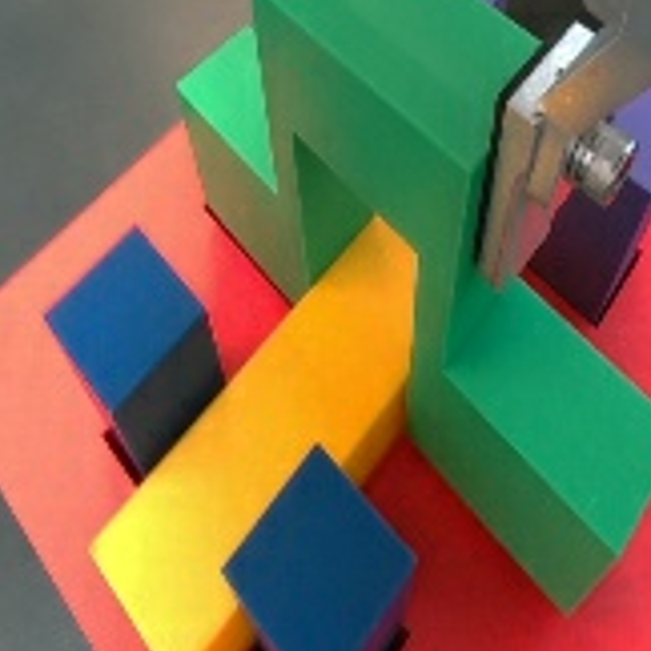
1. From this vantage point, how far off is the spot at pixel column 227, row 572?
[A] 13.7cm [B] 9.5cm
[A]
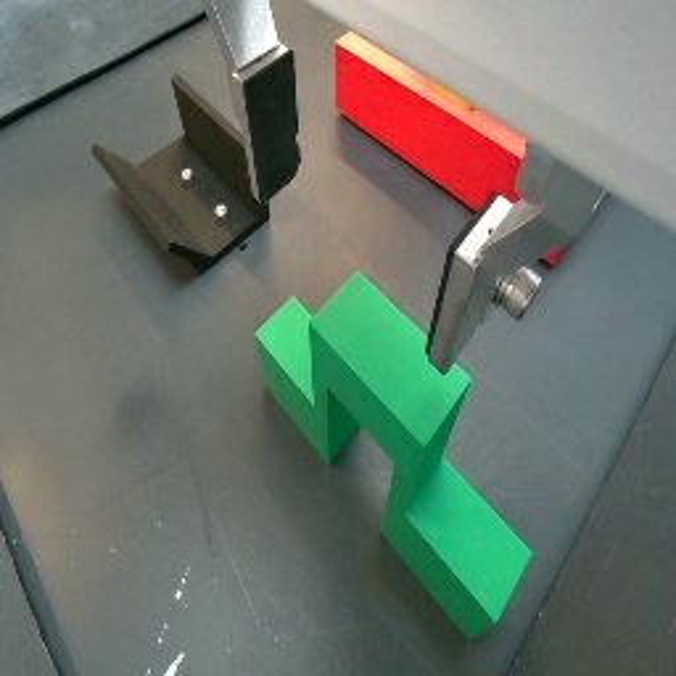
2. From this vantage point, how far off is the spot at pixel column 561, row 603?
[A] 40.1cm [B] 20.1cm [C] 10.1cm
[B]
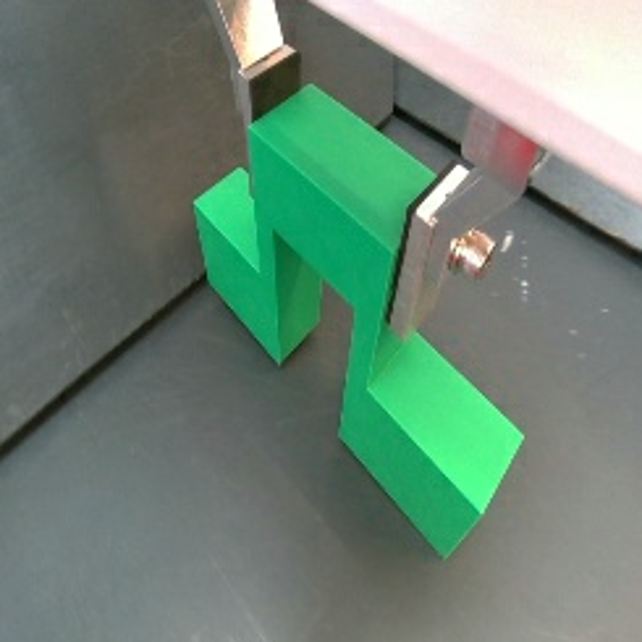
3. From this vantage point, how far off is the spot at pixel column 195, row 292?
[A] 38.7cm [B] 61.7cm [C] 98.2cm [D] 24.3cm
[D]
